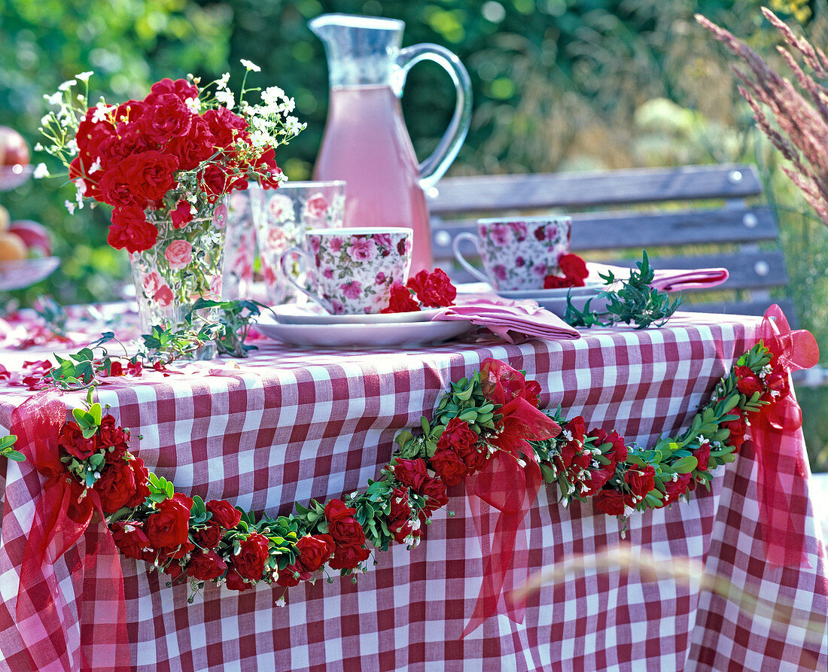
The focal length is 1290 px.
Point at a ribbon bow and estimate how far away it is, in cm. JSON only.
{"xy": [507, 488], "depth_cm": 102.4}
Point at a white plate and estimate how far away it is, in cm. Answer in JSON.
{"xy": [362, 332], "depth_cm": 107.9}
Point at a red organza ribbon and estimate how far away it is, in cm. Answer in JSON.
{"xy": [783, 445], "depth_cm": 113.6}
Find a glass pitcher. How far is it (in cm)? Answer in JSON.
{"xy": [382, 126], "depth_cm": 133.2}
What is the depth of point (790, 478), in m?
1.127
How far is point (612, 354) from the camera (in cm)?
107.4
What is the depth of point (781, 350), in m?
1.127
